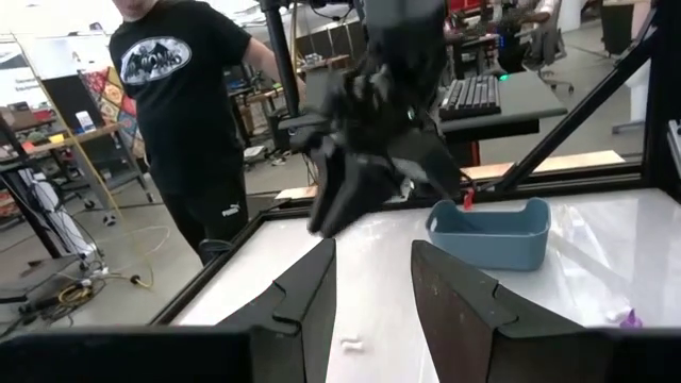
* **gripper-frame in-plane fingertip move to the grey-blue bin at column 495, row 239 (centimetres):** right 17.5 / down 14.1
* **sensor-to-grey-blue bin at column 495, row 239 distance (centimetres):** 42.2
